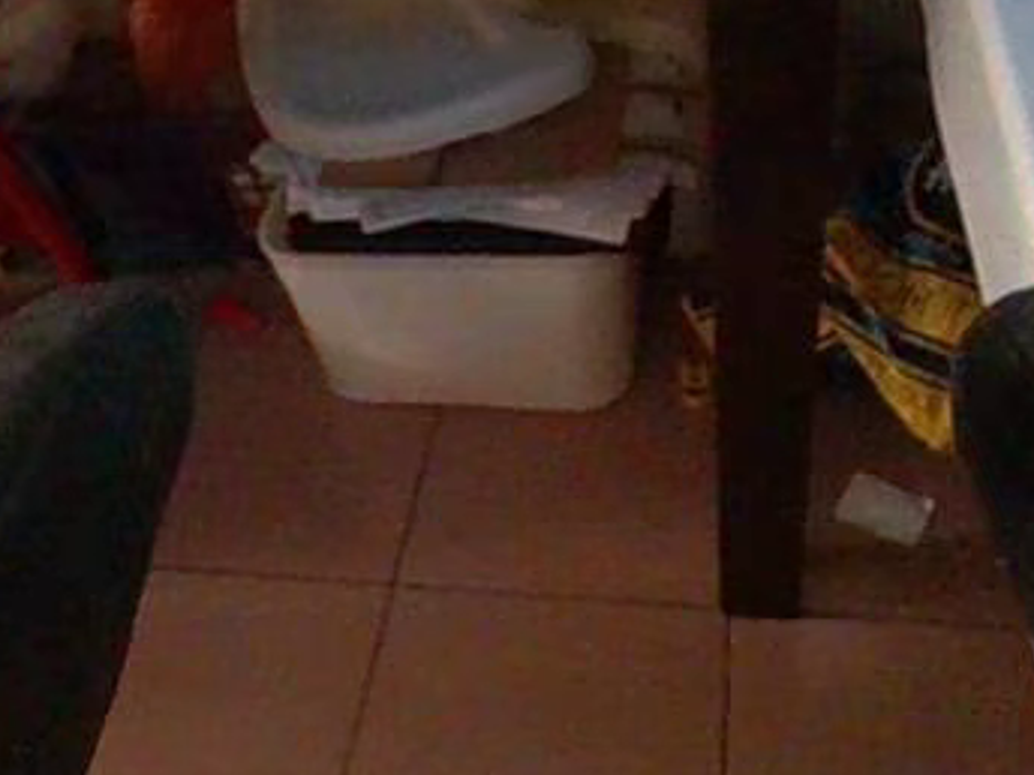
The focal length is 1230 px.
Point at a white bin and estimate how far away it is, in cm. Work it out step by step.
Pixel: (467, 328)
Opposite edges: (289, 292), (632, 350)
Span in pixels = sqrt((632 - 289)**2 + (350 - 292)**2) = 348 px
Actual span ~ 28.8 cm
Depth = focal length * actual span / span in pixels = 1230 * 28.8 / 348 = 101.8 cm
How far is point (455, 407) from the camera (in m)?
1.09
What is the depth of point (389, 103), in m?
0.97
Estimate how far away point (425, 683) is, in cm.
91.1
